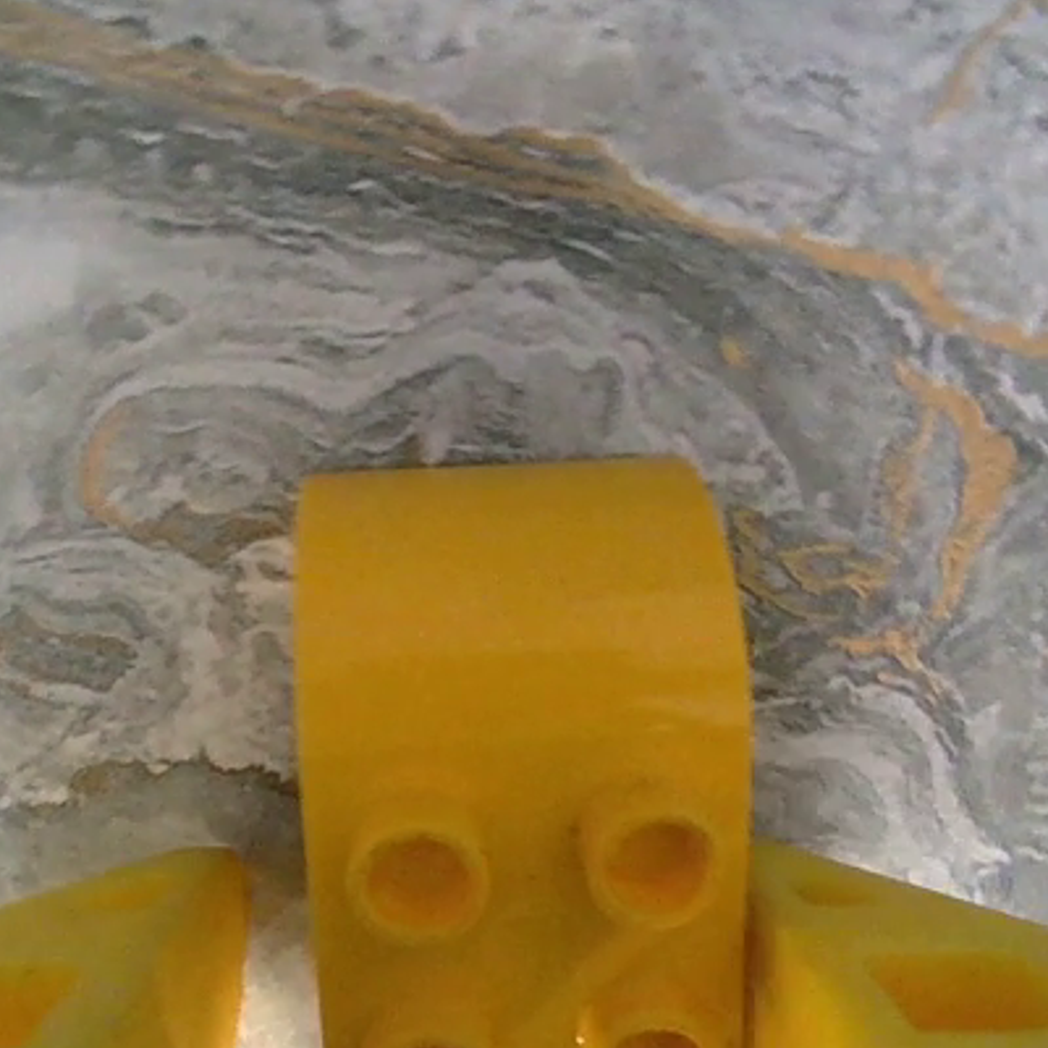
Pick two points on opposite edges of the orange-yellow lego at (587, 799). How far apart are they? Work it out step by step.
Real size: about 3.1 cm
Edges: (302, 799), (748, 799)
Size in the image = 748 - 302 = 446 px
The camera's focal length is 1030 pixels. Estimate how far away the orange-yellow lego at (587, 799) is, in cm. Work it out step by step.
Depth = focal length * real size / size in the image = 1030 * 3.1 / 446 = 7.2 cm
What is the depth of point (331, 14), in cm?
7.8
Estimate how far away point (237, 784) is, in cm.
9.1
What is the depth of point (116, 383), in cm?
8.3
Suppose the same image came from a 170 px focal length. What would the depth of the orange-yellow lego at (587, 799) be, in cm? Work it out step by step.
Depth = focal length * real size / size in the image = 170 * 3.1 / 446 = 1.2 cm
